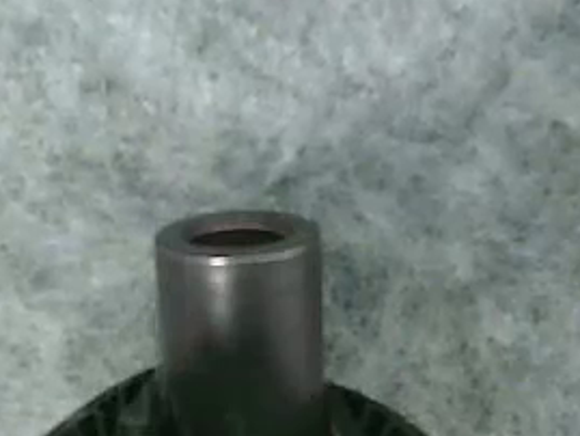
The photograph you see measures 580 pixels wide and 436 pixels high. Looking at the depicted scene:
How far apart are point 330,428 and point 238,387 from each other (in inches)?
0.62

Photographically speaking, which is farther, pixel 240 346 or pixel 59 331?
pixel 59 331

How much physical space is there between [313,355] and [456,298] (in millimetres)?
26

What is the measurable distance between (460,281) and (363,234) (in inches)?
0.57

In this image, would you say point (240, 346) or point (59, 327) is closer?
point (240, 346)

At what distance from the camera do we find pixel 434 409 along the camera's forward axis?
129 millimetres

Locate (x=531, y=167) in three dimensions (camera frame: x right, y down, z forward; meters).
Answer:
(0.031, -0.007, 0.124)

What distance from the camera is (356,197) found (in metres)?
0.124

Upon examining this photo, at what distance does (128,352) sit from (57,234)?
0.018m

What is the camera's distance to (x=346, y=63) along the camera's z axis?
0.398ft

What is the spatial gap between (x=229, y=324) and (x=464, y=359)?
0.039 metres

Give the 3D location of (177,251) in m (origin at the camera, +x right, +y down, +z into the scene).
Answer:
(-0.012, 0.004, 0.104)

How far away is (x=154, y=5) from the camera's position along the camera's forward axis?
11.9cm

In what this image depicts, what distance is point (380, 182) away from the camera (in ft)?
0.406

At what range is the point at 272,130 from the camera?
0.122 metres

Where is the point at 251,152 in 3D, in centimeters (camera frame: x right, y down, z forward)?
(-0.5, -0.8, 12.3)

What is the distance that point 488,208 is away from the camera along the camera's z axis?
0.410 feet

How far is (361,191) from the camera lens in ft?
0.406

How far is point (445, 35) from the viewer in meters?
0.121

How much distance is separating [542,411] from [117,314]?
0.190 feet
